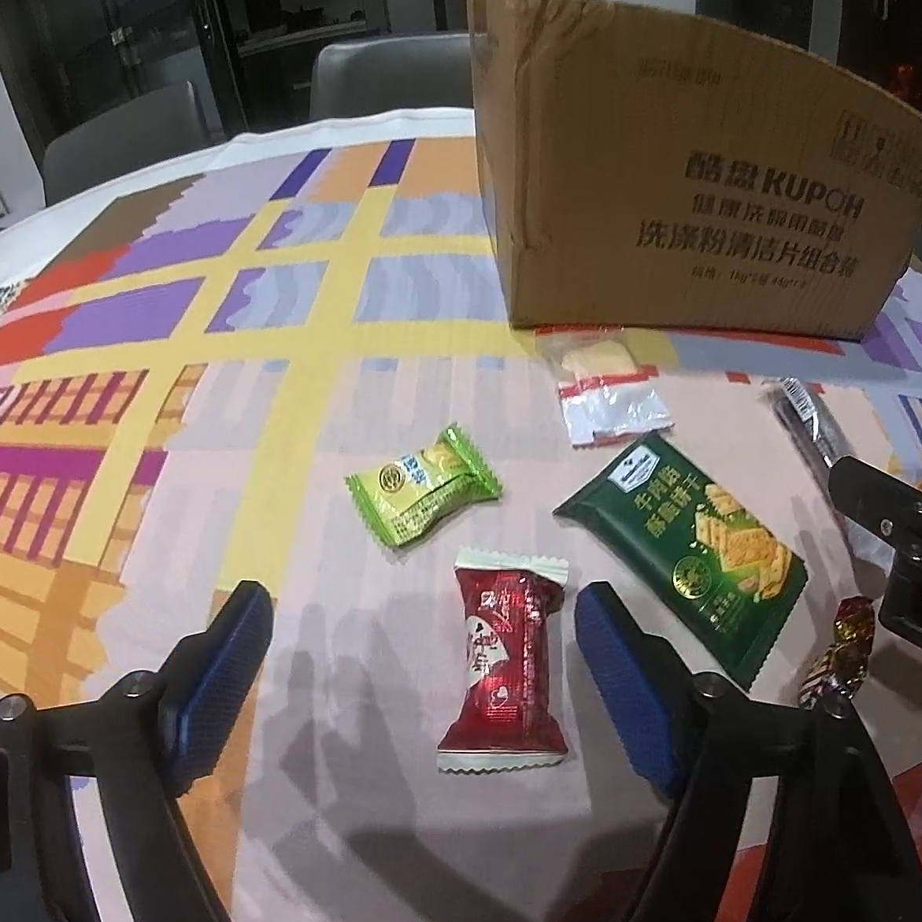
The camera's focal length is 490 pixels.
- If the dark green cracker pack near [688, 556] were shoved straight toward the light green packet near [424, 493], which way would it slide in the camera's view, left or right?
= left
- If the aim is to nudge the red snack packet near [507, 674] so it ends up nearer the dark green cracker pack near [688, 556], should the gripper contact the red snack packet near [507, 674] on its left or right side from the camera's perspective?
= left
